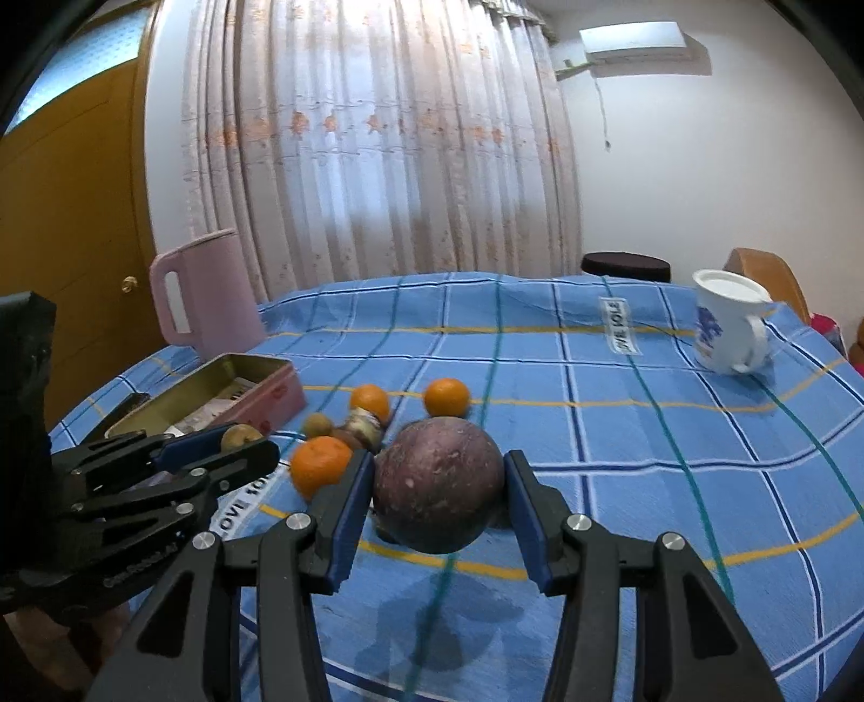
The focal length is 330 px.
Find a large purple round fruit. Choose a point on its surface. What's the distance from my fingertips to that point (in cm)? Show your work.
Where the fingertips would meet: at (438, 463), depth ≈ 12.9 cm
Large purple round fruit: at (439, 486), depth ≈ 9.5 cm
Ahead = object depth - fingertip depth = 9.5 - 12.9 = -3.4 cm
Right of the fingertips ≈ 0.0 cm
Down from the fingertips ≈ -0.2 cm
Distance = √(ahead² + right² + down²) = √((-3.4)² + 0.0² + (-0.2)²) = 3.4 cm
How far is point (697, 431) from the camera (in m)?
0.202
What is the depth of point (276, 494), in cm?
20.9
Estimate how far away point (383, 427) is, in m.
0.269
